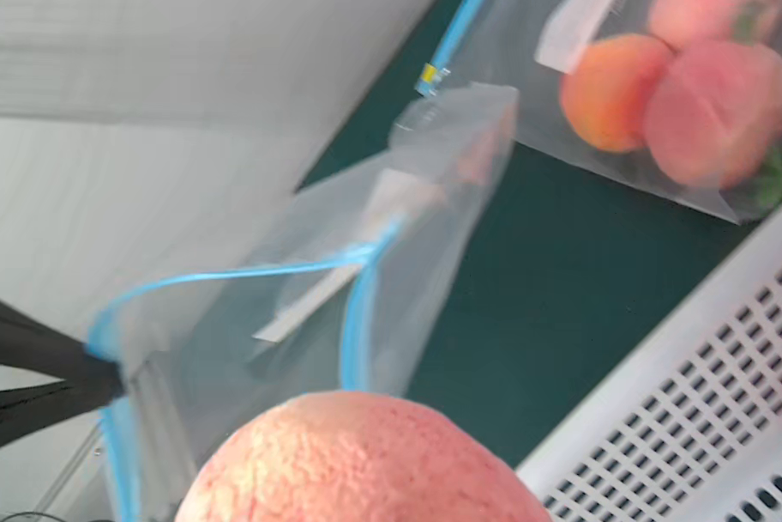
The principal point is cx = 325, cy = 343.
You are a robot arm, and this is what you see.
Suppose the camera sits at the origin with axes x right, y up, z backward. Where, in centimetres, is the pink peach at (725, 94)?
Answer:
(20.0, 11.9, -31.1)
